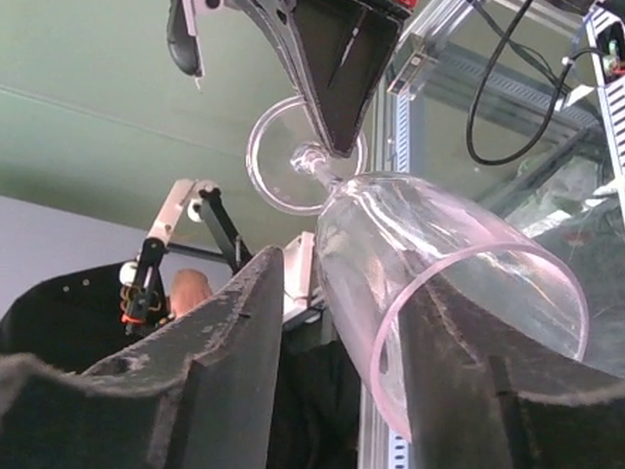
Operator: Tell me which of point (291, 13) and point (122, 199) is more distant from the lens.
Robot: point (122, 199)
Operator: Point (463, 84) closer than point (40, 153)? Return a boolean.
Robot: true
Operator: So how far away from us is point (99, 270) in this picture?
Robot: around 117.2 centimetres
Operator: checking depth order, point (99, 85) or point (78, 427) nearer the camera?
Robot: point (78, 427)
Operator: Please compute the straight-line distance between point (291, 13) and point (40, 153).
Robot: around 172.0 centimetres
